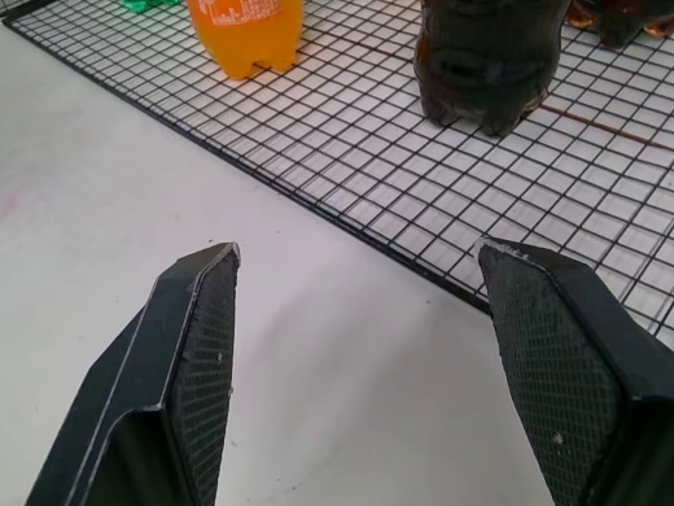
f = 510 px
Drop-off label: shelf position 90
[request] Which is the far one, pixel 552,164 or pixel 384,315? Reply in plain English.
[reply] Pixel 552,164, it's more distant.
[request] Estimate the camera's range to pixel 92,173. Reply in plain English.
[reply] About 26.6 cm.
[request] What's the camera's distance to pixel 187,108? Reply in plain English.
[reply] About 29.1 cm.
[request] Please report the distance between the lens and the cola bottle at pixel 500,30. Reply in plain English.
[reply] 20.3 cm or so.
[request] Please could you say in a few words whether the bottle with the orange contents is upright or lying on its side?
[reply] Standing upright
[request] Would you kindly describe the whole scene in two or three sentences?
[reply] A two-fingered black gripper is open above a white surface. Beyond it is a black wire grid holding a bottle with bright orange contents, a large dark bottle and other partly visible items, including something green at the top left.
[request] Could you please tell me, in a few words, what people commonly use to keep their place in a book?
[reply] A bookmark
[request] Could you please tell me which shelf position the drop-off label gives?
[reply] The label gives shelf position 90.
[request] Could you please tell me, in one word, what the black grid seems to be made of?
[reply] Metal
